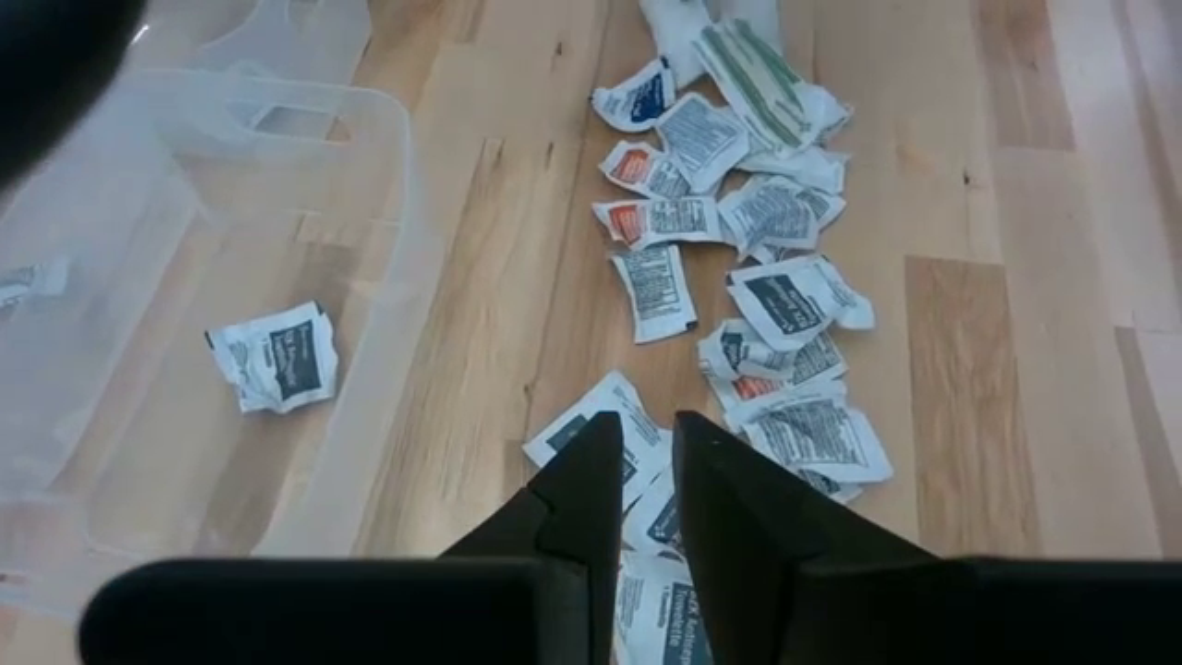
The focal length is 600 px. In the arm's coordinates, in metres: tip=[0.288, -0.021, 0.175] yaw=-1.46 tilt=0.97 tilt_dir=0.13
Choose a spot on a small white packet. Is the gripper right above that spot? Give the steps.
Small white packet: pixel (651, 268)
Going straight down, the gripper lands at: (633, 607)
Offset right in the picture ≈ 0.013 m
Offset up in the picture ≈ 0.140 m
Picture right, in the arm's axes = (cos(yaw), sin(yaw)) = (cos(-1.46), sin(-1.46)) = (0.111, -0.994)
Picture up, in the arm's axes = (-sin(yaw), cos(yaw)) = (0.994, 0.111)
Move = offset right × picture right + offset up × picture up = 0.013 × (0.111, -0.994) + 0.140 × (0.994, 0.111) = (0.141, 0.003) m
Target = tip + move = (0.288, -0.021) + (0.141, 0.003) = (0.429, -0.018) m
Distance to move = √(0.141² + 0.003²) = 0.141 m
Lined up (within 0.02 m)? 0.141 ≥ 0.02, so no
